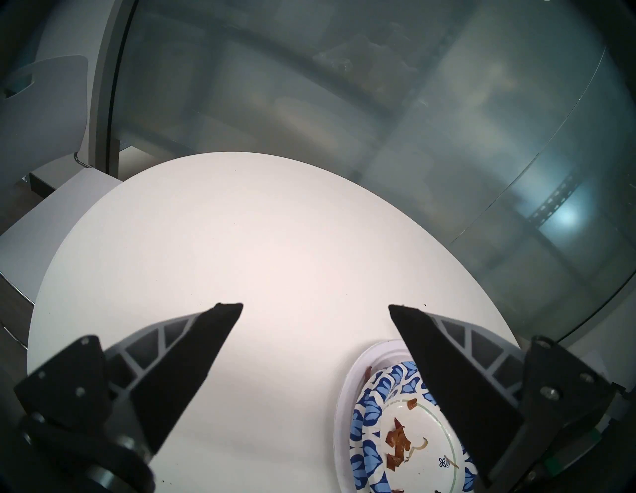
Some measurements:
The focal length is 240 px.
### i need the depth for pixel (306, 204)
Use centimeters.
49.9cm

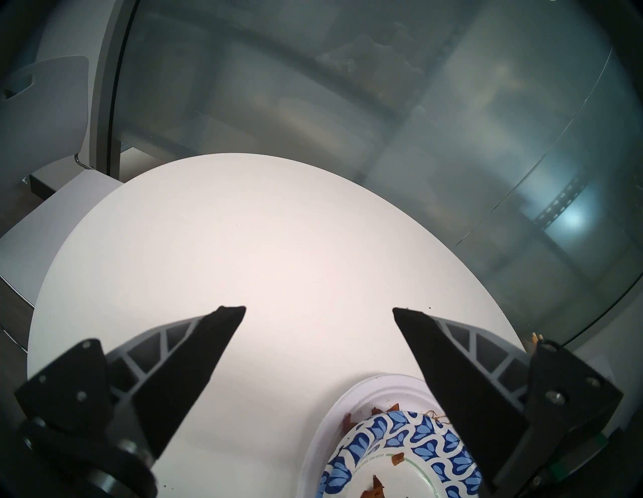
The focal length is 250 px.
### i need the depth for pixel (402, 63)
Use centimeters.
60.0cm

